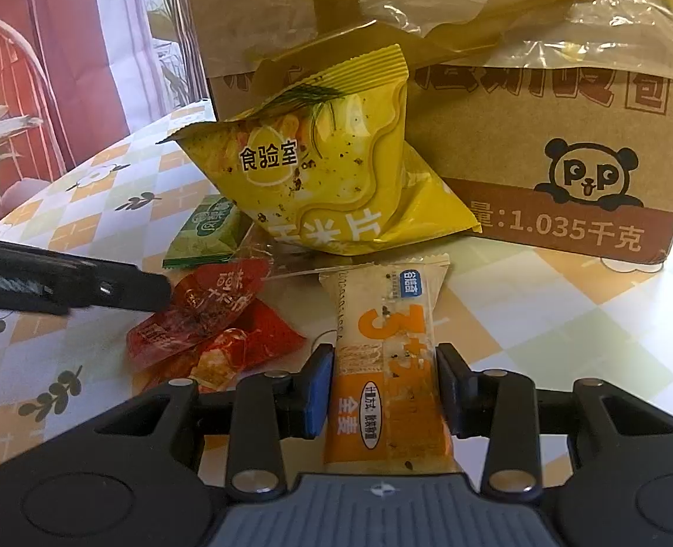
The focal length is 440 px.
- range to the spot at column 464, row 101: 19.4 centimeters
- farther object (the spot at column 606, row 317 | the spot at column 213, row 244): the spot at column 213, row 244
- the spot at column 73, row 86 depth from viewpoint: 51.2 centimeters
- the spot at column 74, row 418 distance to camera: 18.4 centimeters
